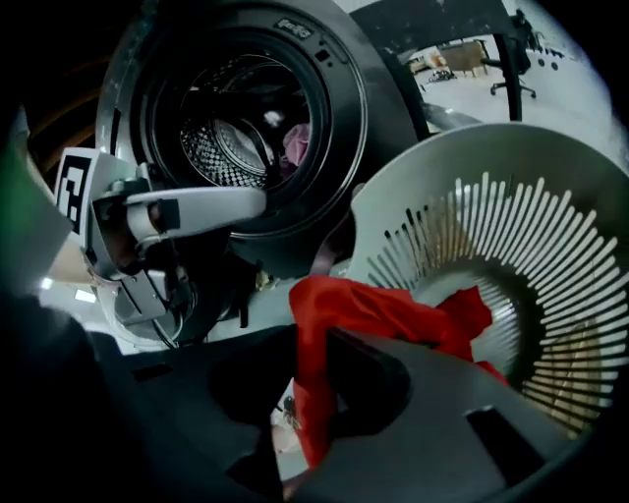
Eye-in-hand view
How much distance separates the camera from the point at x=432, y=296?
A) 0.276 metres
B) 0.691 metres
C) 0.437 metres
A
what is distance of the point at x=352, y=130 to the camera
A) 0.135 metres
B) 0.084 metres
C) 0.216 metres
C
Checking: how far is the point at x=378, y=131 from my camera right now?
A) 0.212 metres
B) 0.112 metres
A
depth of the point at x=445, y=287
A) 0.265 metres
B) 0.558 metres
A
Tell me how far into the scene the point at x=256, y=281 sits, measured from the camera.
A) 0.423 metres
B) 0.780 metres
B
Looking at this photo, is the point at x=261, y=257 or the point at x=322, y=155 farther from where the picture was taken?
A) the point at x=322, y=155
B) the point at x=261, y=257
B
